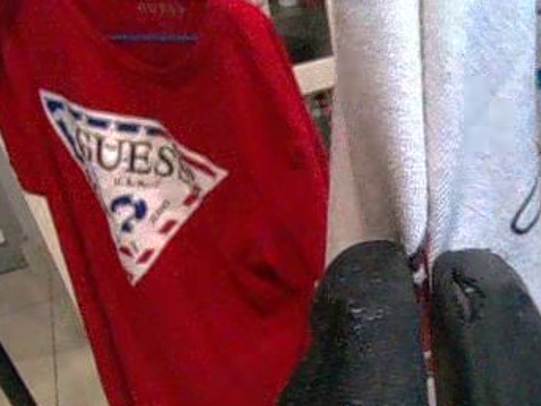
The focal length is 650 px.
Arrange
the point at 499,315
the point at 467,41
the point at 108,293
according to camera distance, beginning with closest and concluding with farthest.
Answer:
the point at 499,315 → the point at 467,41 → the point at 108,293

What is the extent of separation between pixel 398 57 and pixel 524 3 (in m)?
0.030

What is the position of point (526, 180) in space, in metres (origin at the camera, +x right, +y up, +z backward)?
(0.045, 0.004, -0.108)

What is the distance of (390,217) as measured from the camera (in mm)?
90

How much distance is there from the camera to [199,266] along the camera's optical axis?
73.8 centimetres

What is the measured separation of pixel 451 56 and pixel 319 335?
4.5 centimetres

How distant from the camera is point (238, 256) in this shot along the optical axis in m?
0.702

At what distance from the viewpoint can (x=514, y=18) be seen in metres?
0.097

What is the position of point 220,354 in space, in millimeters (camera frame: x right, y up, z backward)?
(-61, -189, -801)

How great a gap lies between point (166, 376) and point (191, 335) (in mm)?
92

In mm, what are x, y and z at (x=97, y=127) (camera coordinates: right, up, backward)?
(-177, 77, -696)

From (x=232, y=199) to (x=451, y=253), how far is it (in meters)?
0.584

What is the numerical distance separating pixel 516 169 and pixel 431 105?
0.027m

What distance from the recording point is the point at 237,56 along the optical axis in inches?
22.49

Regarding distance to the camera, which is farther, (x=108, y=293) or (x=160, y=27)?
(x=108, y=293)

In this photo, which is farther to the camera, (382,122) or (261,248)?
(261,248)

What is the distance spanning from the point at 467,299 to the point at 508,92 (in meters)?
0.043

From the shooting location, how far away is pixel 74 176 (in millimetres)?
744

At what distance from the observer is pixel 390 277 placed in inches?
3.10

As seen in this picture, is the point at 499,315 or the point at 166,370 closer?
the point at 499,315

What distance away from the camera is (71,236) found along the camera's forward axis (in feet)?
2.591

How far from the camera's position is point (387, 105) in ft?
0.279

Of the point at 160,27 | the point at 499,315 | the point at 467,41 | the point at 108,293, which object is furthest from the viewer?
the point at 108,293
